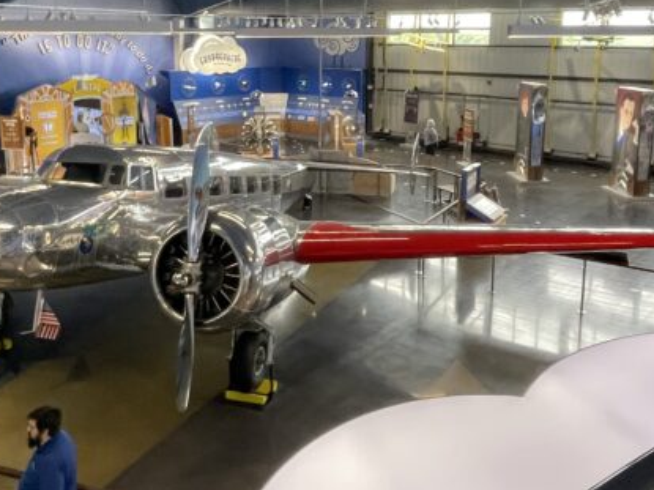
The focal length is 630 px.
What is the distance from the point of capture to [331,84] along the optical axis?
95.0ft

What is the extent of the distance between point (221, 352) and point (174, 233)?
10.2ft

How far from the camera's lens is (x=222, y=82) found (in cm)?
2699

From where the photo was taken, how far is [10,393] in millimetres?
8904

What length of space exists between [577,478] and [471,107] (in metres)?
25.6

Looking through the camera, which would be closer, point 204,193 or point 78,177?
point 204,193

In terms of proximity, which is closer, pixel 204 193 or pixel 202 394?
pixel 204 193

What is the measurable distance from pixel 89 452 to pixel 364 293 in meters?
5.91

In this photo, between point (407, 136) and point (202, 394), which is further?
point (407, 136)

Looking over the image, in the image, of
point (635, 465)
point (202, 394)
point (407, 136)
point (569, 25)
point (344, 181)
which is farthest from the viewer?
point (407, 136)

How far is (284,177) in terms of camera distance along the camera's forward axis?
14.1m

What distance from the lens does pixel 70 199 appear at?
9011 mm

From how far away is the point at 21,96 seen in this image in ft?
69.1

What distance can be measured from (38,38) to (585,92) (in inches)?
817

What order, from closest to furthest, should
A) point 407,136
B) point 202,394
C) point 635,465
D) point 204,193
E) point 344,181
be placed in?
point 635,465 < point 204,193 < point 202,394 < point 344,181 < point 407,136

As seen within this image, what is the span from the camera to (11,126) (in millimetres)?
20867

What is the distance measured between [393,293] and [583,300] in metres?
3.40

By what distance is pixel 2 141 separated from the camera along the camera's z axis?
2110 cm

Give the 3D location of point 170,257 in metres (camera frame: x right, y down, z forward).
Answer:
(-1.85, 0.06, 7.63)

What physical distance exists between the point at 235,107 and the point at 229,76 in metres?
1.77

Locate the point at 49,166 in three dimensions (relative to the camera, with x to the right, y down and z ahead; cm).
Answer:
(-471, -145, 1068)

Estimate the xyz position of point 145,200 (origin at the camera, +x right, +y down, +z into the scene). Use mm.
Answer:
(-2661, -749, 9309)

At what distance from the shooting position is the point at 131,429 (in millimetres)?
8158
